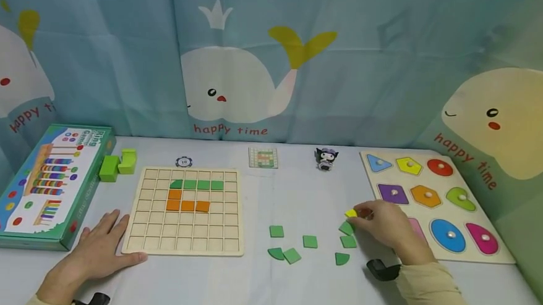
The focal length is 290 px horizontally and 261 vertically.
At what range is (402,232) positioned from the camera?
0.511 m

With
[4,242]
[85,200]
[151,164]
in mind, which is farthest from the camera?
[151,164]

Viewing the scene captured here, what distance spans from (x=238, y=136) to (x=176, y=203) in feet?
0.814

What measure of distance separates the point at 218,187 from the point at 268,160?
15.2 centimetres

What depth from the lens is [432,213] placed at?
0.679 metres

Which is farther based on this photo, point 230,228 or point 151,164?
point 151,164

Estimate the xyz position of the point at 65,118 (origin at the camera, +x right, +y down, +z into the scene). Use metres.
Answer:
(-0.491, -0.093, 0.638)

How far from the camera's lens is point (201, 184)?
62.4cm

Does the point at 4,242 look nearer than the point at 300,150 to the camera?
Yes

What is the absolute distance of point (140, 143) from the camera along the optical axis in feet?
2.232

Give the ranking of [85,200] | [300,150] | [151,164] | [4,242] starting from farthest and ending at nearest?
[300,150] → [151,164] → [85,200] → [4,242]

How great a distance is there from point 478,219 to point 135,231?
27.76 inches

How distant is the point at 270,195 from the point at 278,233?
0.098 m

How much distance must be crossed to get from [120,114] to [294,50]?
40.6 centimetres

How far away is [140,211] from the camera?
54.8cm

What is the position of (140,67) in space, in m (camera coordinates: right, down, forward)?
(-0.251, -0.183, 0.540)

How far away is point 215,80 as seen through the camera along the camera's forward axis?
570mm

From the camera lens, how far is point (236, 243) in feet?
1.786

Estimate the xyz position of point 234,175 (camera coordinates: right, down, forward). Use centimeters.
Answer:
(-8.5, 5.8, 66.3)

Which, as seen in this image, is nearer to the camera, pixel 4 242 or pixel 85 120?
pixel 4 242

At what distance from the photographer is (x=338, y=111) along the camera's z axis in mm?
696

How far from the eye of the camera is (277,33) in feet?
1.705

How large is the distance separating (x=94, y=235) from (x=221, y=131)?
1.252ft
